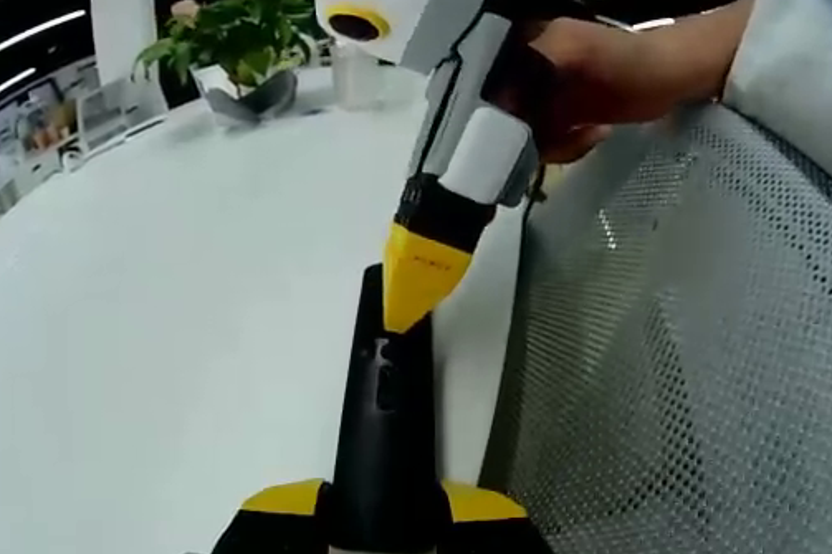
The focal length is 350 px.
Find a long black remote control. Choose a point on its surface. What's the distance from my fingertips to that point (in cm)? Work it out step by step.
Where the fingertips would meet: at (379, 442), depth ≈ 12.4 cm
Long black remote control: at (377, 412), depth ≈ 13.0 cm
Ahead = object depth − fingertip depth = 13.0 − 12.4 = 0.6 cm
Right of the fingertips ≈ -0.1 cm
Down from the fingertips ≈ -1.0 cm
Total distance = √(ahead² + right² + down²) = √(0.6² + (-0.1)² + (-1.0)²) = 1.2 cm
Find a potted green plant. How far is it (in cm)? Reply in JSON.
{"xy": [237, 40], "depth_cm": 44.5}
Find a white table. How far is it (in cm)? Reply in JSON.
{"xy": [138, 346], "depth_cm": 17.5}
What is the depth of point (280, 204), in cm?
29.0
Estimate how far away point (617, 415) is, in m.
0.114
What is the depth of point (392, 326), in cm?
14.7
